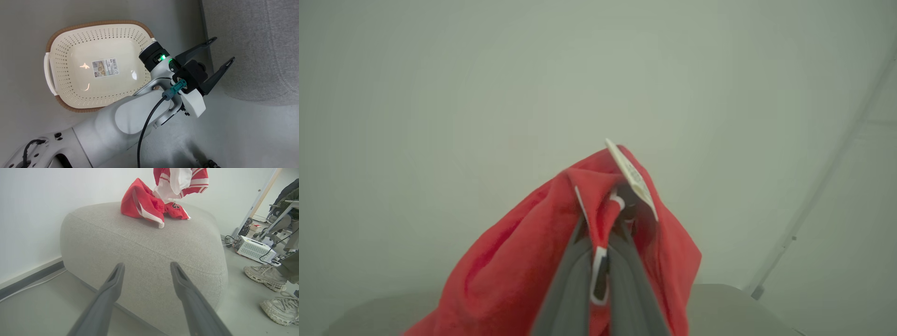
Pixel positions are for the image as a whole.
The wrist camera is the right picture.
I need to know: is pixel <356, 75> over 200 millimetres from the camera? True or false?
true
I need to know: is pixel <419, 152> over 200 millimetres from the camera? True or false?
true
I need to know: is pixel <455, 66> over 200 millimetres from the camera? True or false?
true
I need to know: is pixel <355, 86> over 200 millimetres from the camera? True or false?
true
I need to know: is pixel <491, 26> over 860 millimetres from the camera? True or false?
false
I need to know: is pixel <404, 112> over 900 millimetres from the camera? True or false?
false
